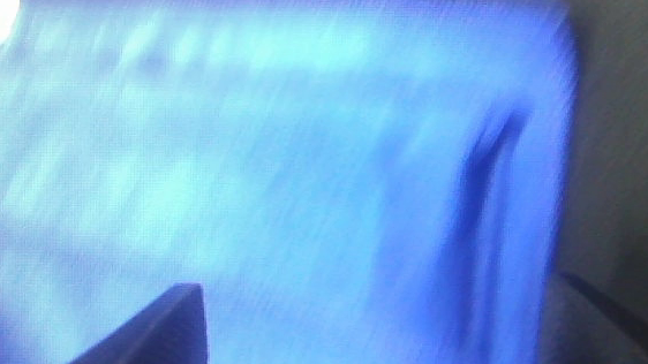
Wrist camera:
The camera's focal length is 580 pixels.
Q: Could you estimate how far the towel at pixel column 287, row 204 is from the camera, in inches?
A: roughly 7.2 inches
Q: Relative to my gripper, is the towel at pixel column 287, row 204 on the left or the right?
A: left
